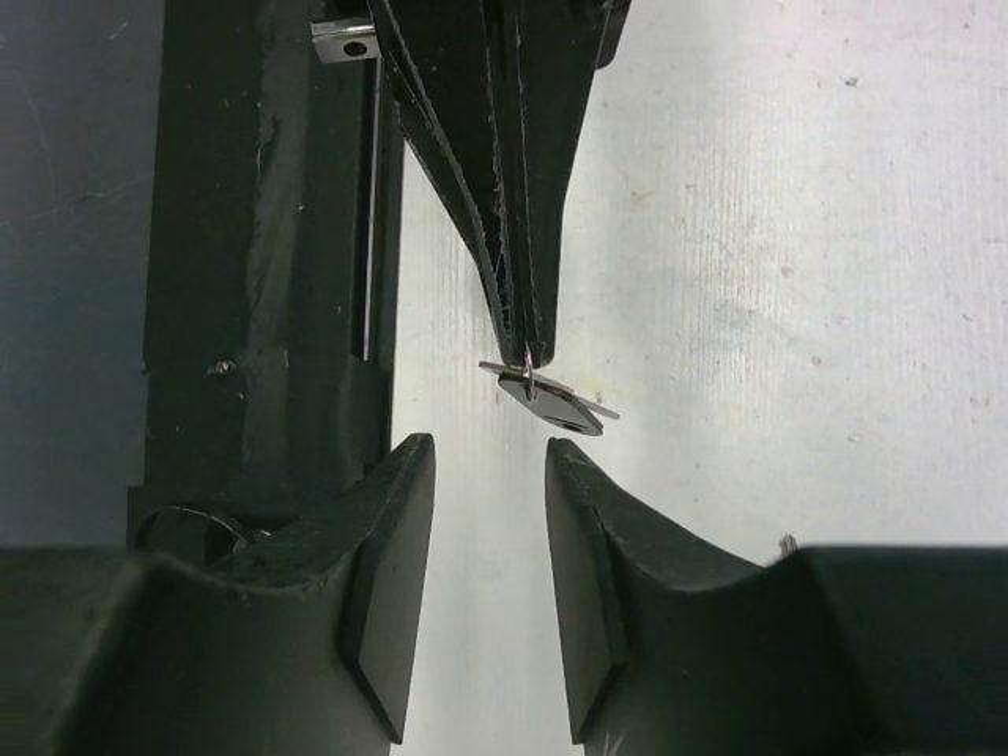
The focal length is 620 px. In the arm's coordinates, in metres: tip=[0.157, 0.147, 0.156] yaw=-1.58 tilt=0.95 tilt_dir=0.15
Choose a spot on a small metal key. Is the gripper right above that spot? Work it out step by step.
Small metal key: pixel (523, 385)
Spot straight below the gripper: (562, 435)
Error right in the picture ≈ 0.006 m (as if seen from straight overhead; perspective puts the point's pixel left of the landing spot)
Error up in the picture ≈ 0.018 m
Picture right, in the arm's axes = (cos(yaw), sin(yaw)) = (cos(-1.58), sin(-1.58)) = (-0.009, -1.000)
Picture up, in the arm's axes = (-sin(yaw), cos(yaw)) = (1.000, -0.009)
Move = error right * picture right + error up * picture up = 0.006 * (-0.009, -1.000) + 0.018 * (1.000, -0.009) = (0.018, -0.006) m
Goal = tip + move = (0.157, 0.147) + (0.018, -0.006) = (0.175, 0.141) m
Length of the move = sqrt(0.018^2 + (-0.006)^2) = 0.019 m
Lined up (within 0.02 m)? 0.019 < 0.02, so yes
